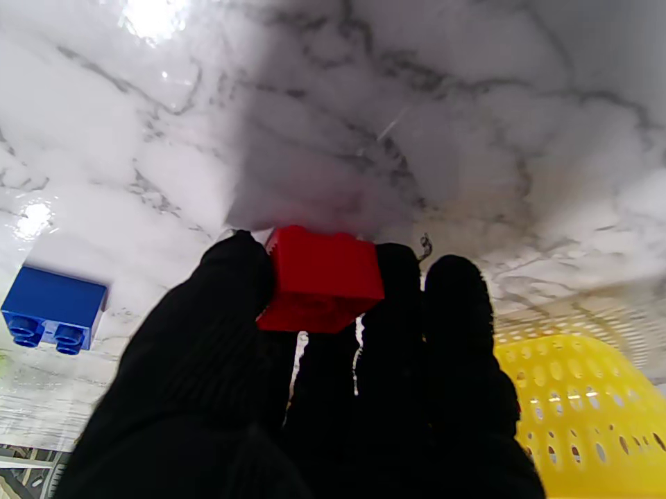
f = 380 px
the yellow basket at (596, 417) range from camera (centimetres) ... 13.6
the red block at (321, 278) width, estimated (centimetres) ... 3.4
